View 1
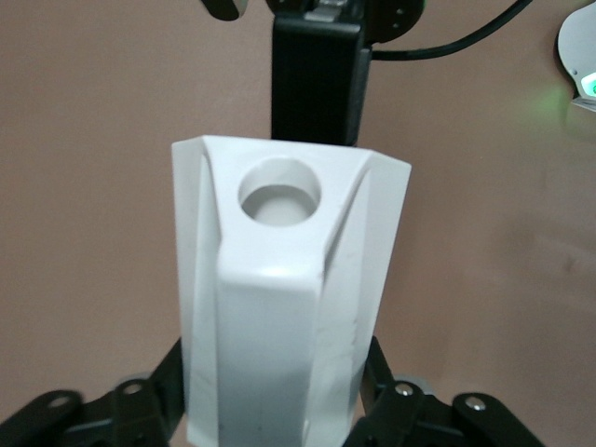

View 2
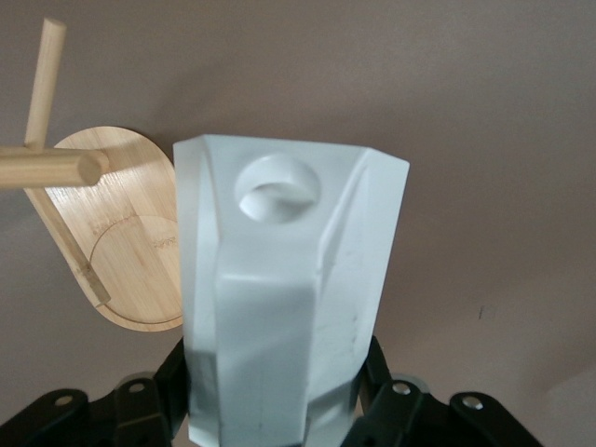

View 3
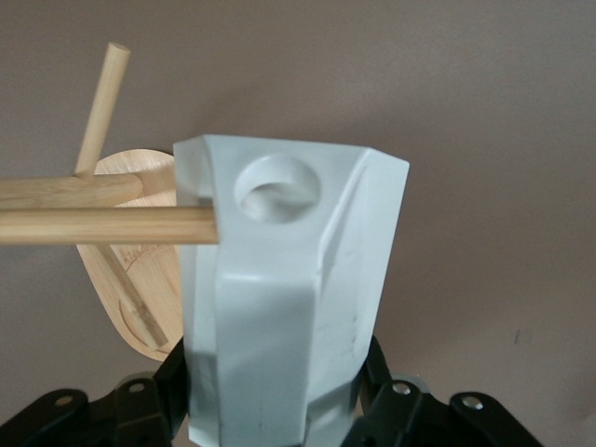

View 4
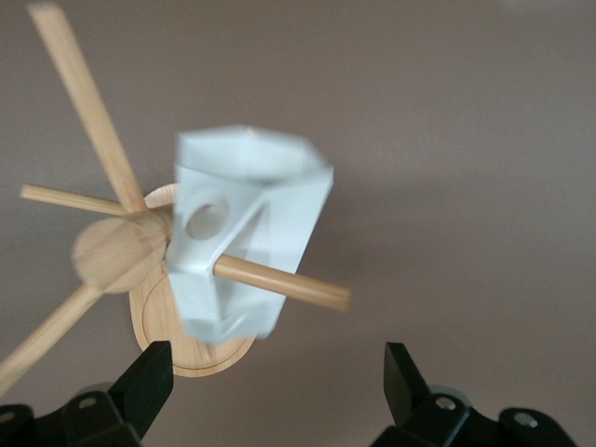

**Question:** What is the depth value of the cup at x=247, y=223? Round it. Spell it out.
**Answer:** Fifteen centimetres.

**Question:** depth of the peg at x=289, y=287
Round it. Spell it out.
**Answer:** Fourteen centimetres.

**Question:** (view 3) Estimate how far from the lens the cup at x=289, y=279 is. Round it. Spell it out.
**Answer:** Nine centimetres.

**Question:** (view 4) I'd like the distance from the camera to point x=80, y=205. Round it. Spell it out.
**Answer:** Twenty-four centimetres.

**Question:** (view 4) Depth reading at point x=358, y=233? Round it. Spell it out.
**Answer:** Forty-five centimetres.

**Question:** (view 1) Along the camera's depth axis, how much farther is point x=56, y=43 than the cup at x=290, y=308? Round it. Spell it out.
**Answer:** Forty-one centimetres.

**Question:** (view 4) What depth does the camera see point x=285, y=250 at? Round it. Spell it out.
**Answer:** Sixteen centimetres.

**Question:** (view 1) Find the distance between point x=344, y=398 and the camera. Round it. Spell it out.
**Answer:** Thirteen centimetres.

